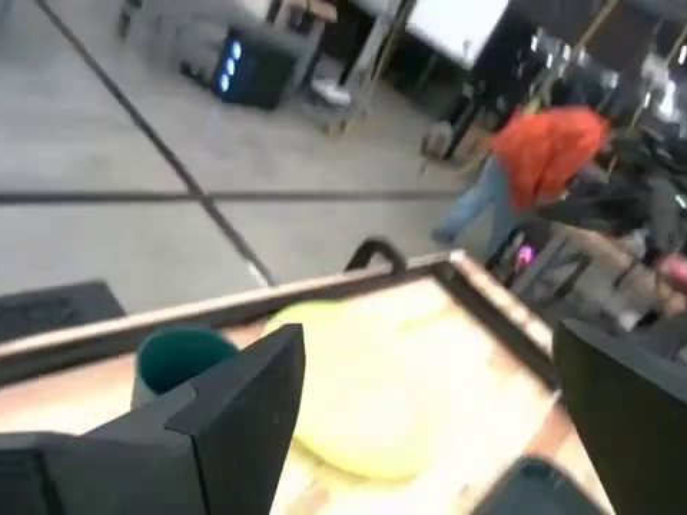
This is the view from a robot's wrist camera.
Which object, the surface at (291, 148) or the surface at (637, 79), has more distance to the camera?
Of the surface at (291, 148) and the surface at (637, 79), the one farther from the camera is the surface at (637, 79).
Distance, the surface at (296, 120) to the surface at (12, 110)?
Taking depth into account, the surface at (296, 120) and the surface at (12, 110) are 1.98 meters apart.
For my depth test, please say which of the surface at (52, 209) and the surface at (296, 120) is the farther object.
Comparing the surface at (52, 209) with the surface at (296, 120), the object at greater depth is the surface at (296, 120).
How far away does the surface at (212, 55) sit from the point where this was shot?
Seen from the camera, the surface at (212, 55) lies at a depth of 3.33 meters.
